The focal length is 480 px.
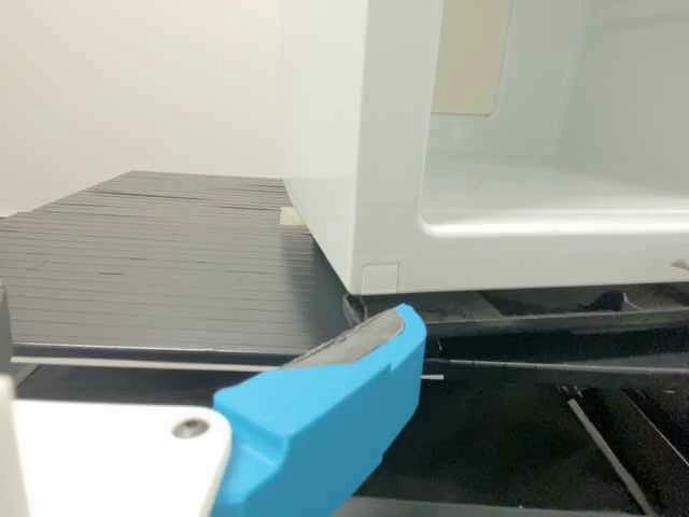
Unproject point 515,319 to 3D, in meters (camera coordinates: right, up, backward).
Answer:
(0.090, -0.032, -0.256)

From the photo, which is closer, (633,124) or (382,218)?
(382,218)

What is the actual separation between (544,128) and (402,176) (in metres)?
0.37

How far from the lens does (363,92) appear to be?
0.22m

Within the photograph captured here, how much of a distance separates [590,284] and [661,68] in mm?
257

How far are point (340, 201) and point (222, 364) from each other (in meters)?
0.11

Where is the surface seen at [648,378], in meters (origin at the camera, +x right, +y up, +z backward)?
(0.167, -0.066, -0.268)

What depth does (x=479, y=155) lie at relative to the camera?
54.0cm

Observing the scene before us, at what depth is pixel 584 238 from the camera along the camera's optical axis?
0.26 meters

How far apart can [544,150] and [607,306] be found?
308 mm

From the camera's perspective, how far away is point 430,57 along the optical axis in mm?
217

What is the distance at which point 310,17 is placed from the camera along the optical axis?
0.33 meters

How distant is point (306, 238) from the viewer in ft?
1.59

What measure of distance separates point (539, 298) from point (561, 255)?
0.094ft

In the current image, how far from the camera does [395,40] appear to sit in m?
0.21

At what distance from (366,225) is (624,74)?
35.8 cm

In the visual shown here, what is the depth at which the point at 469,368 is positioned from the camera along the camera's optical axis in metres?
0.27

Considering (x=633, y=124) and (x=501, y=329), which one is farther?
(x=633, y=124)

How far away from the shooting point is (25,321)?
0.977 feet

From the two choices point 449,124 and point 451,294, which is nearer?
point 451,294

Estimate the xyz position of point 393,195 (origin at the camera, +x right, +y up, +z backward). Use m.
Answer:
(0.024, 0.030, -0.237)
